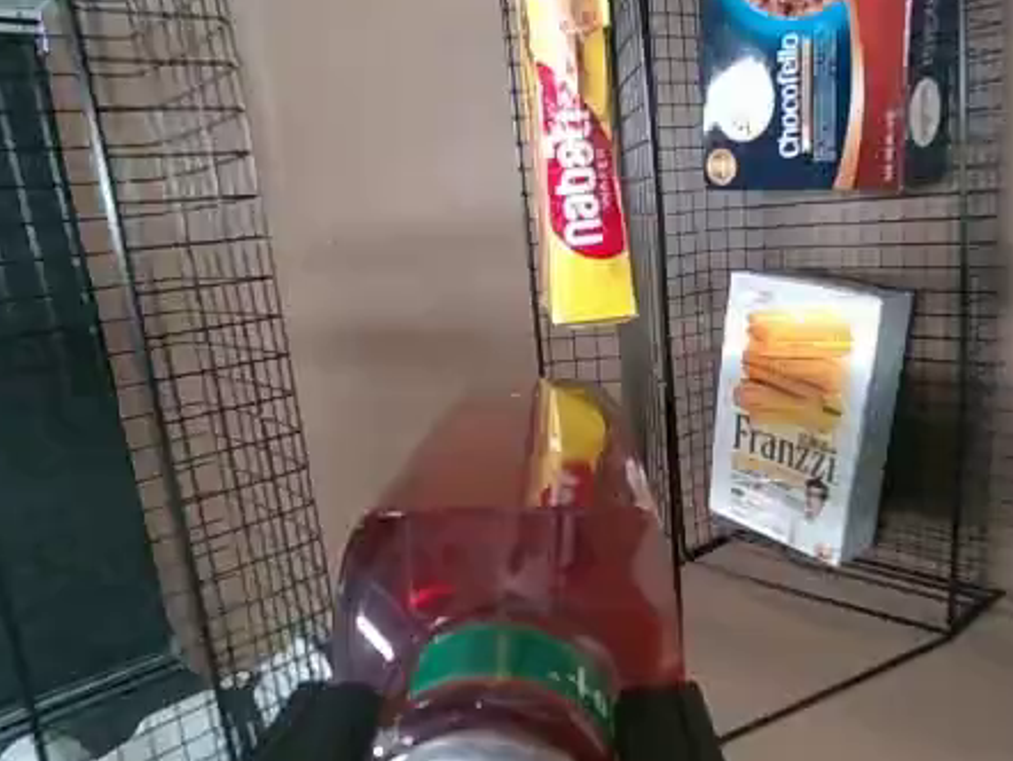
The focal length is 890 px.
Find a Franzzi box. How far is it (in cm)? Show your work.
Location: (805, 418)
Edge pixels: (782, 545), (824, 278)
Size in pixels = √((824 − 782)² + (545 − 278)²) = 270 px
Actual size ≈ 15.9 cm
Distance from the camera = focal length × actual size / size in pixels = 890 × 15.9 / 270 = 52.4 cm
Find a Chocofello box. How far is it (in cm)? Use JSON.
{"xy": [812, 33], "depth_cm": 43.1}
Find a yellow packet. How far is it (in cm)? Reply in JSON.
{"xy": [571, 113], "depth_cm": 35.4}
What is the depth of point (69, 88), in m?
1.42
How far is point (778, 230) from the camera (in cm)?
54.1
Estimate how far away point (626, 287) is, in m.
0.38
